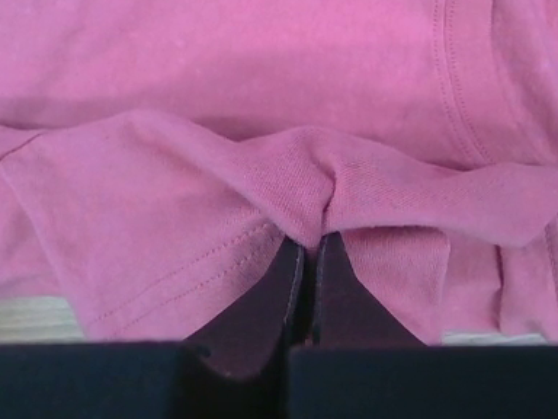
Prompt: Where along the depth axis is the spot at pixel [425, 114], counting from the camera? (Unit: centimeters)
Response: Maybe 23.4 cm.

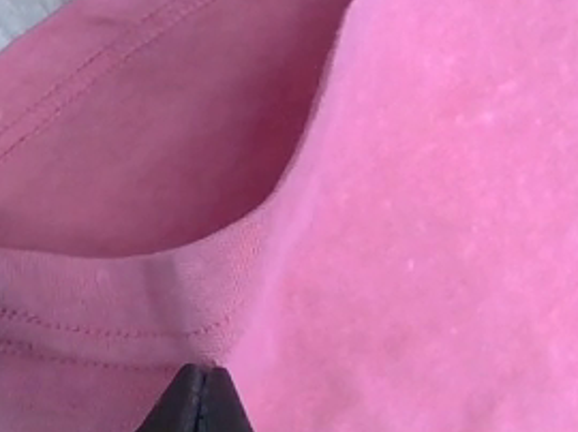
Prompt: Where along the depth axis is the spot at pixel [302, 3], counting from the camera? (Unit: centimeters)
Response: Maybe 21.7 cm.

